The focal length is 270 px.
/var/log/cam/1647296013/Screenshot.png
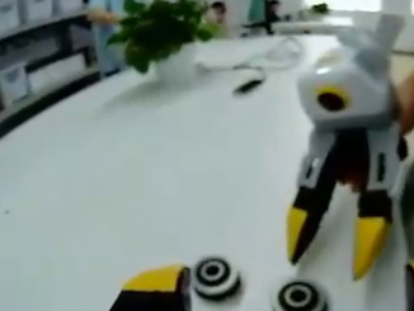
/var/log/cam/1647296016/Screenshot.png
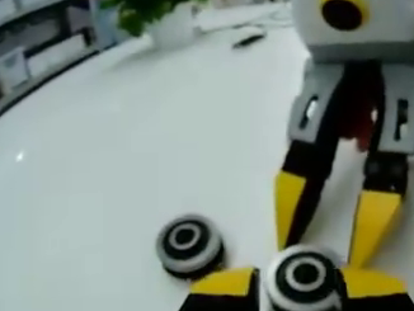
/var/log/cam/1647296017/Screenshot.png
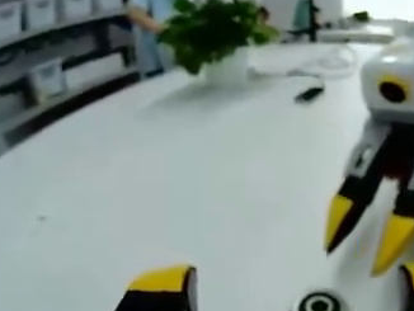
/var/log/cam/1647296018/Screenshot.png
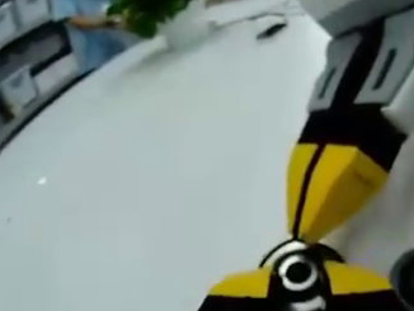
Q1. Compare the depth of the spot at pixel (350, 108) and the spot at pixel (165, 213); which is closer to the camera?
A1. spot at pixel (350, 108)

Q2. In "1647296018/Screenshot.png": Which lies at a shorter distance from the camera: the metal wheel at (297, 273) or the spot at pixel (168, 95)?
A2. metal wheel at (297, 273)

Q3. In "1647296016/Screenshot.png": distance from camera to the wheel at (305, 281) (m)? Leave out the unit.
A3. 0.113

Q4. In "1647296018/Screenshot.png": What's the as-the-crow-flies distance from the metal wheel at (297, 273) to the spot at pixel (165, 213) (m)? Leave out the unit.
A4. 0.127

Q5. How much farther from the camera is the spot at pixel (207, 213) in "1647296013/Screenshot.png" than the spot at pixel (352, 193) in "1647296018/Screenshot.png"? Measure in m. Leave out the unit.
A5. 0.206

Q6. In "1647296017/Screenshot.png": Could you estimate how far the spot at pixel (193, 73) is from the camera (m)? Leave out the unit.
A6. 0.776

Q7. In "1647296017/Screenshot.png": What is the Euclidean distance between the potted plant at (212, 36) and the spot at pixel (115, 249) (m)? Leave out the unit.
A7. 0.600

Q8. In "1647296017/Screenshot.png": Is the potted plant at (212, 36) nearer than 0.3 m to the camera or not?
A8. No.

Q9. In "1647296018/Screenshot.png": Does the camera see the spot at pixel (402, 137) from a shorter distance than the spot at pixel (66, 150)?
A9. Yes.

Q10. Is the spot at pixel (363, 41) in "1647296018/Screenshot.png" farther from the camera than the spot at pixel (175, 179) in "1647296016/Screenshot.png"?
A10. No.

